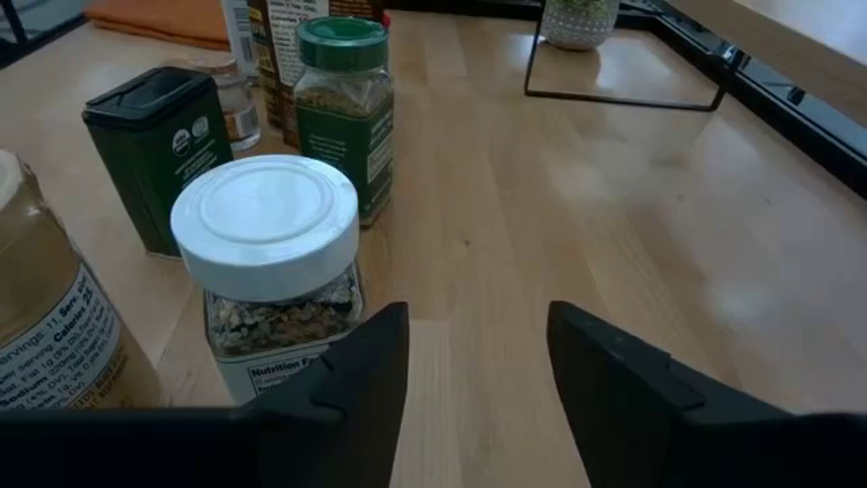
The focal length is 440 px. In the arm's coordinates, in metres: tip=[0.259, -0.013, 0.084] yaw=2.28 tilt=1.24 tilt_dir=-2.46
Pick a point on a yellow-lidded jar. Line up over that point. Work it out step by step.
Yellow-lidded jar: pixel (73, 361)
Where the gripper would land: (442, 477)
Error right in the image ≈ -0.107 m
Error up in the image ≈ -0.003 m
Image right, in the arm's axes = (cos(yaw), sin(yaw)) = (cos(2.28), sin(2.28)) = (-0.651, 0.759)
Image up, in the arm's axes = (-sin(yaw), cos(yaw)) = (-0.759, -0.651)
Move = error right * image right + error up * image up = -0.107 * (-0.651, 0.759) + (-0.003) * (-0.759, -0.651) = (0.072, -0.079) m
New position = tip + move = (0.259, -0.013) + (0.072, -0.079) = (0.331, -0.092) m
Distance to move = sqrt(0.072^2 + (-0.079)^2) = 0.107 m
Lined up before the move (within 0.02 m)? 0.107 >= 0.02, so no
